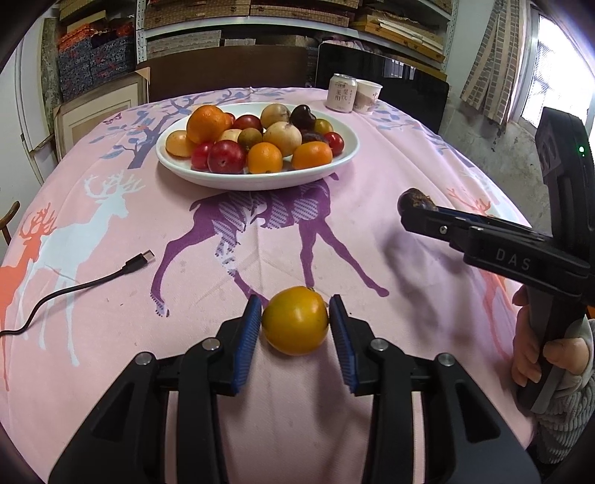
point [298, 158] behind point [409, 319] (depth): 6.2 cm.
point [182, 337] to point [355, 194] dist: 21.2 cm.
deeper of point [149, 181] and point [182, 337]: Point [149, 181].
farther object (point [454, 172] | point [355, 194]): Point [454, 172].
point [149, 181] to point [452, 293] dist: 33.9 cm.
camera-to-point [452, 293] distance: 16.5 cm.
